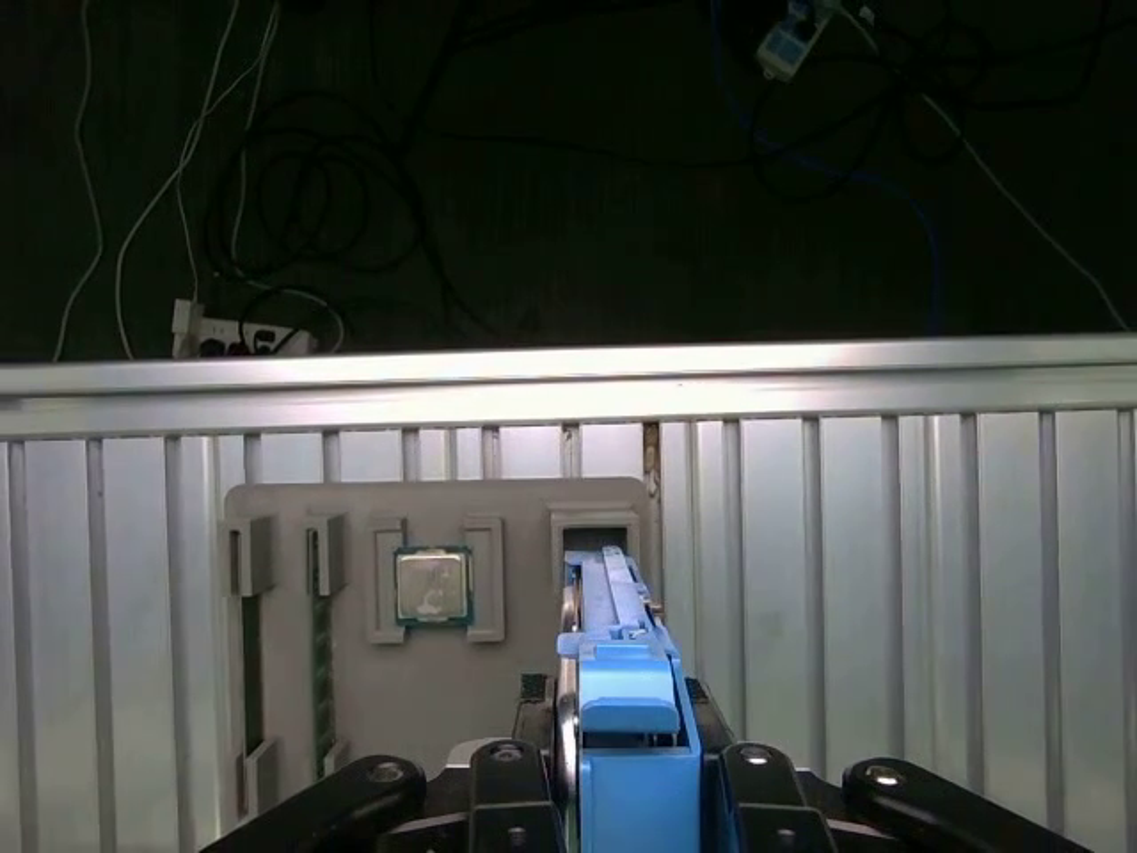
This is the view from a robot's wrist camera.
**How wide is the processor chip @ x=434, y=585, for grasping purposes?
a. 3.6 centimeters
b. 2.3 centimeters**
a

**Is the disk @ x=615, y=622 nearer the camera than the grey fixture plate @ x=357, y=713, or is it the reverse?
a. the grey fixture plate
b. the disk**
b

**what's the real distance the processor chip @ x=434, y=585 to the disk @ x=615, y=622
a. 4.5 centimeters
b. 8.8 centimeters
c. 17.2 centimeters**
c

